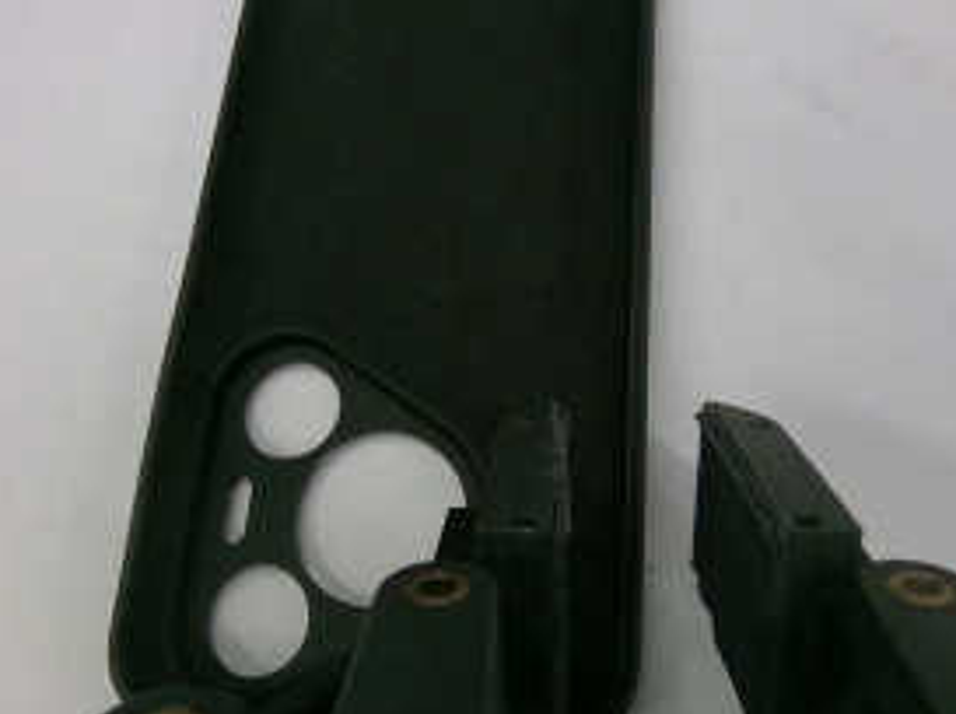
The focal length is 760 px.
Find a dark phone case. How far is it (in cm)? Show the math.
Position in the image: (421, 243)
Endpoints: (165, 369), (641, 380)
Apparent size = sqrt((641 - 165)^2 + (380 - 369)^2) = 476 px
Actual size: about 8.3 cm
Depth = focal length * actual size / apparent size = 760 * 8.3 / 476 = 13.3 cm
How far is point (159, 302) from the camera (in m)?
0.14
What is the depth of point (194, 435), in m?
0.13
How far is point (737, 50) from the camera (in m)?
0.14
